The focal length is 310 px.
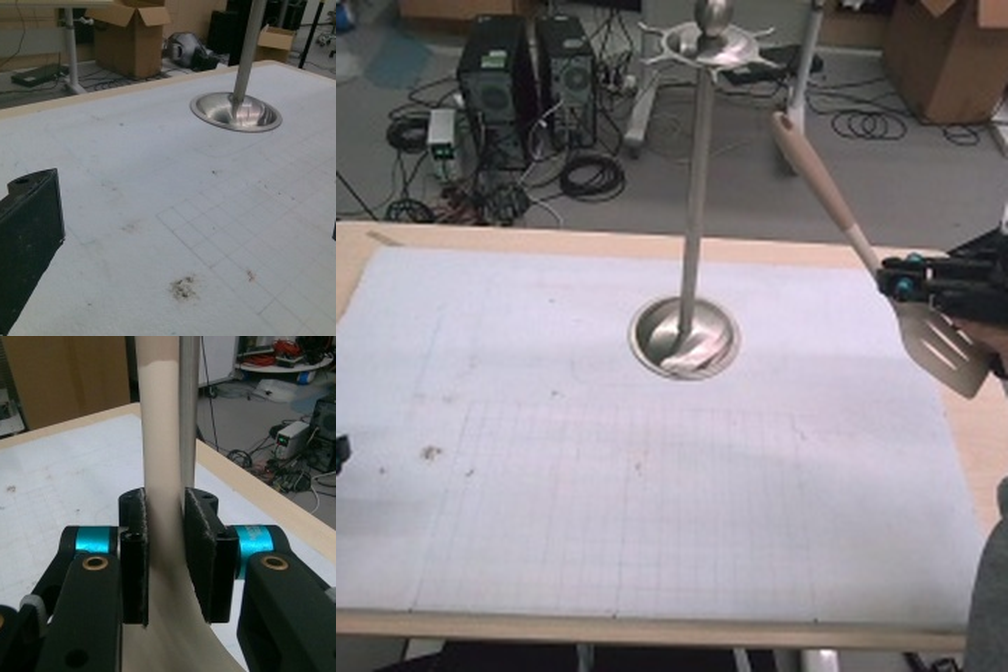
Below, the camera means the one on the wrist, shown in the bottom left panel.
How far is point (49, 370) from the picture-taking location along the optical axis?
1825 millimetres

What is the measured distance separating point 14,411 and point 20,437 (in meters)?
1.72

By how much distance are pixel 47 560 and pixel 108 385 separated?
1.87m

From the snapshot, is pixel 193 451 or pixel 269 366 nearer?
pixel 193 451

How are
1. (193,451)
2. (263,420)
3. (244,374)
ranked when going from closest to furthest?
(193,451) → (263,420) → (244,374)

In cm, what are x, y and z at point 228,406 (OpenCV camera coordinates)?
(45.9, -74.6, 239.5)

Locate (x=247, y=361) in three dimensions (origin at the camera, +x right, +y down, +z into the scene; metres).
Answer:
(0.675, -1.230, 2.711)

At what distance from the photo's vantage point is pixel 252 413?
2276 millimetres

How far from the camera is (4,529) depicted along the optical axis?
1.493 ft

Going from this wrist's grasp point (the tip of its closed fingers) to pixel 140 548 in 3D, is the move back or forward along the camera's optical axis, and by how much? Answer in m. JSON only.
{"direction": "back", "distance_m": 0.039}

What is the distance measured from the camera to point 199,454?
2.052 ft

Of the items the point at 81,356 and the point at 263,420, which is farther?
the point at 263,420

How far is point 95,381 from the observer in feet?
6.50

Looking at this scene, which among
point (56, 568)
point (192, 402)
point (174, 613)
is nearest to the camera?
point (56, 568)

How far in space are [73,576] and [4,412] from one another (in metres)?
2.48

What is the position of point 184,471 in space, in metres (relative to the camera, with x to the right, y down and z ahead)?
(0.016, -0.035, 0.330)

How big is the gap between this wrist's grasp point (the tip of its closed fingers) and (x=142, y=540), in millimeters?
39

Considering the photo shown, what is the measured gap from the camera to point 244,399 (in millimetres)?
2475

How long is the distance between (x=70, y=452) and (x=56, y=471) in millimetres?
71

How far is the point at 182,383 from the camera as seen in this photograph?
27.2 cm

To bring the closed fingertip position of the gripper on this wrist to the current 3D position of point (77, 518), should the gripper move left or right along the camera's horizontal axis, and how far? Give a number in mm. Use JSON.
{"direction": "left", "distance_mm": 140}

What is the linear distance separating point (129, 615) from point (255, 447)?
76.56 inches

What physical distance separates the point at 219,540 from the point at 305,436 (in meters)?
1.82

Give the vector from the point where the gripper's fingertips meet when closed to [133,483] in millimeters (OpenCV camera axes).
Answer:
(-59, -43, 431)

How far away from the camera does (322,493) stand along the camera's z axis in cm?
156.9

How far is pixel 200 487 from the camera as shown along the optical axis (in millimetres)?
528
